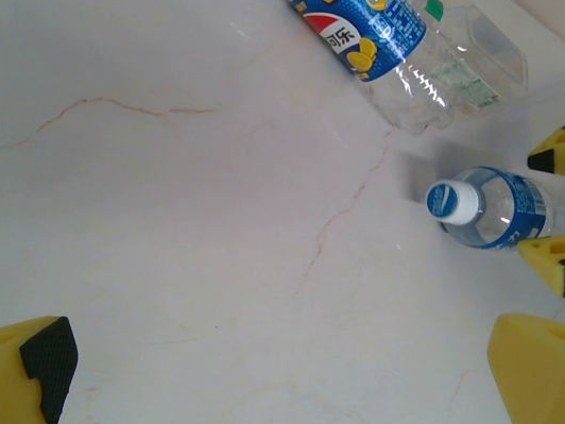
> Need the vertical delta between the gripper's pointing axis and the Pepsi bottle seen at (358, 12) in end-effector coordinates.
Up 5.4cm.
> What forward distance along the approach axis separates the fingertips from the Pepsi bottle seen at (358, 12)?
21.5cm.
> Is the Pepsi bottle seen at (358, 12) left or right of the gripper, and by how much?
Right 5.1cm.
